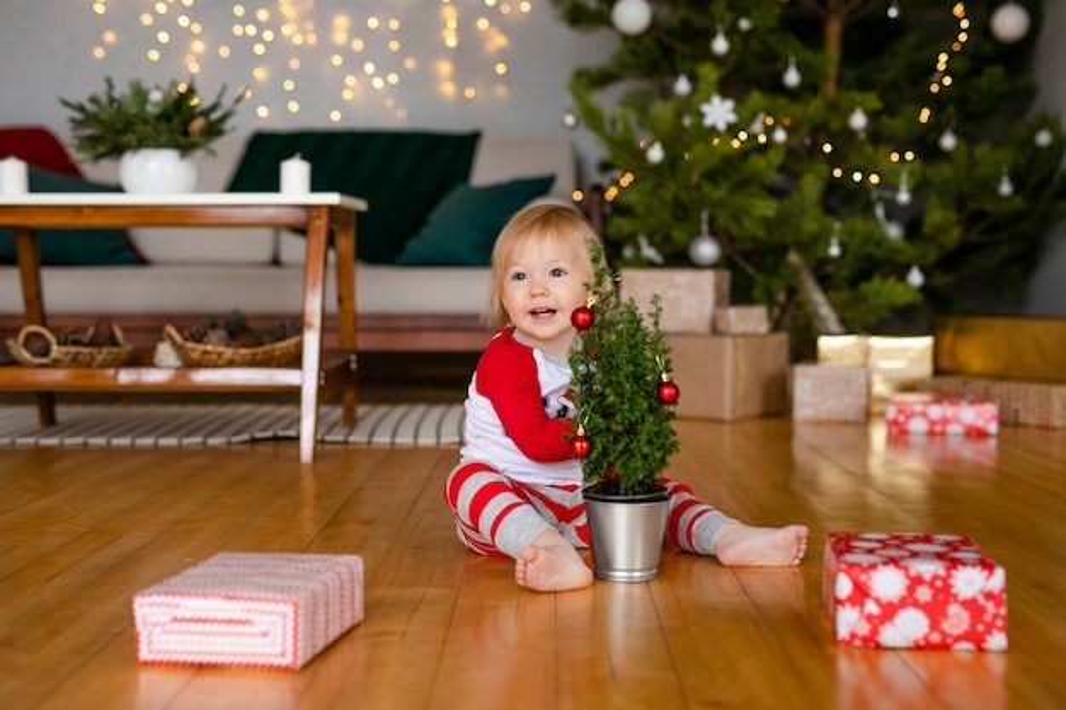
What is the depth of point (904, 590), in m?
1.38
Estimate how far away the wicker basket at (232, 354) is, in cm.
291.7
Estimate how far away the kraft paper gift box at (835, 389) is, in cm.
361.9
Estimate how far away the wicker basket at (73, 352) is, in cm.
293.0
